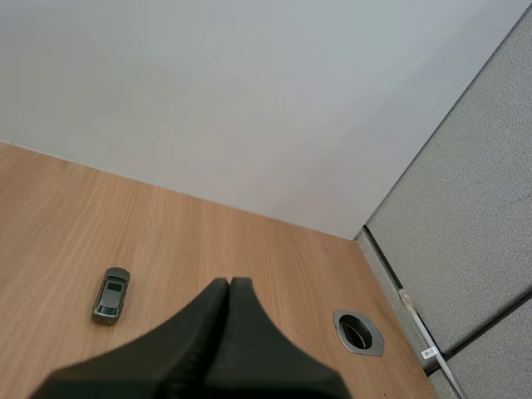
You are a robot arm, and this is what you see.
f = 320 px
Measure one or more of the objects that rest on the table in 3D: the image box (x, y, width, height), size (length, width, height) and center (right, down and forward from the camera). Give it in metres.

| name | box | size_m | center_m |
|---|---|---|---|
| gray toy car | [92, 267, 38, 56] | [0.061, 0.026, 0.023] | [-0.160, 0.100, 0.331] |

